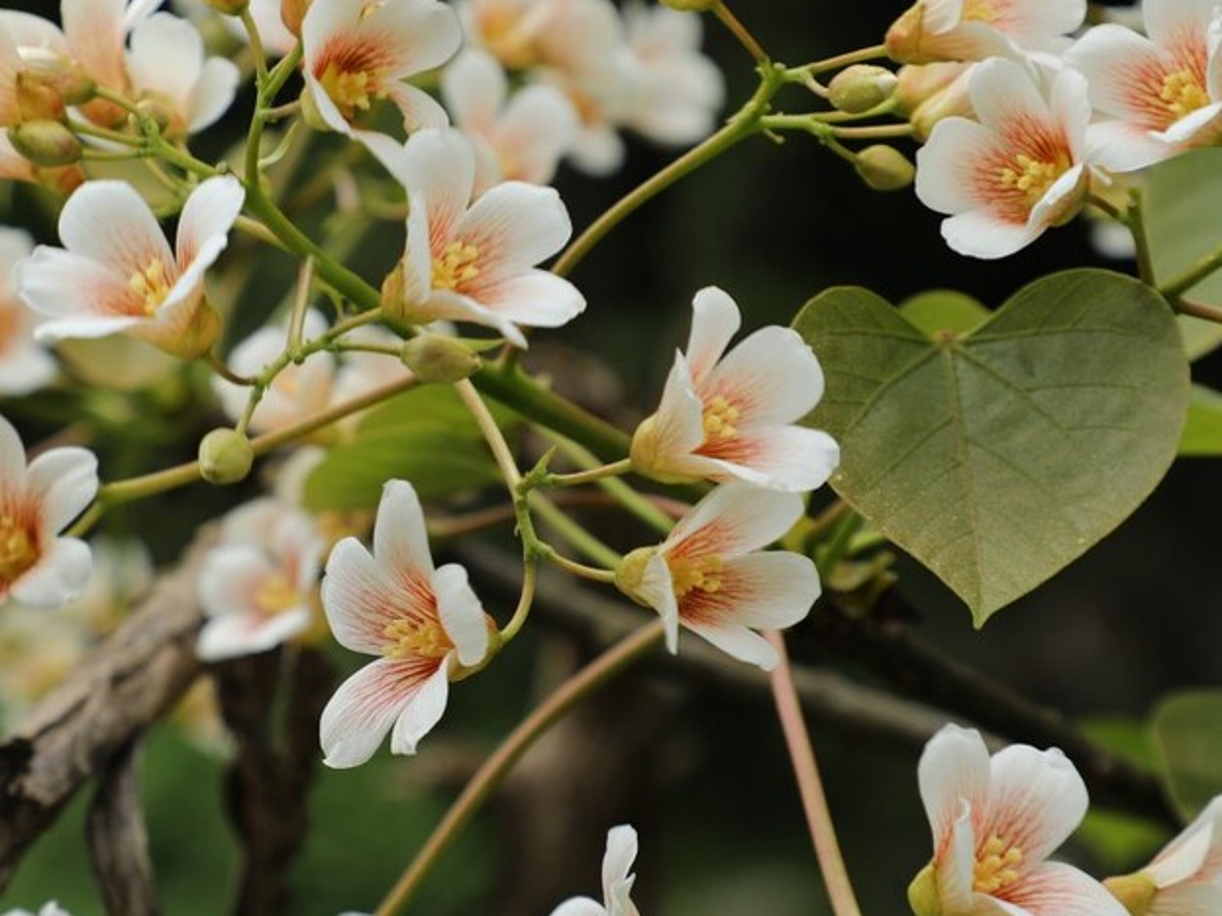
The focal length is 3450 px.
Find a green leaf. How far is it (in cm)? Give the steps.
Pixel: (1001, 426)
Endpoints: (813, 420), (1183, 403)
Size in pixels = √((1183 - 813)² + (420 - 403)²) = 370 px
Physical size ≈ 4.7 cm
Distance = focal length × physical size / size in pixels = 3450 × 4.7 / 370 = 43.8 cm
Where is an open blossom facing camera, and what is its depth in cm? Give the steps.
Pixel: (395, 632)
Endpoints: (371, 754), (412, 487)
Size in pixels = √((412 - 371)² + (754 - 487)²) = 270 px
Physical size ≈ 3.4 cm
Distance = focal length × physical size / size in pixels = 3450 × 3.4 / 270 = 43.4 cm
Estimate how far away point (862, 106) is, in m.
0.45
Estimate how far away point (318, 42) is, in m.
0.43
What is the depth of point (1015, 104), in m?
0.43
